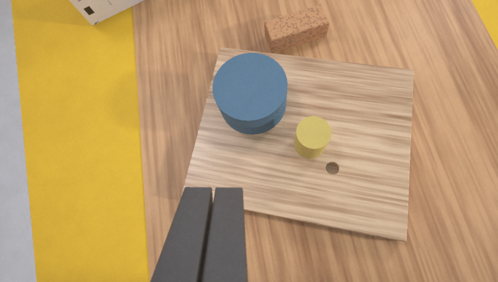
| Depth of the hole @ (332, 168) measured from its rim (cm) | 0.6 centimetres |
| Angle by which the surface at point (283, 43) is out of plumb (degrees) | 0° |
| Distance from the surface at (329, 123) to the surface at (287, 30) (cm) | 8.5 centimetres |
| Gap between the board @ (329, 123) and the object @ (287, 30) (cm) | 0.6 centimetres |
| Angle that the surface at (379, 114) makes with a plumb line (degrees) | 90° |
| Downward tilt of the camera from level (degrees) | 72° |
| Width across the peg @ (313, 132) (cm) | 2.3 centimetres |
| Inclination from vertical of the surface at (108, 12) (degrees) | 0° |
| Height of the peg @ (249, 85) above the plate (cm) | 3.0 centimetres |
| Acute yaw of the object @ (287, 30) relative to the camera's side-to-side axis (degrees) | 16° |
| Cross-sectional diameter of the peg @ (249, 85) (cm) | 5.3 centimetres |
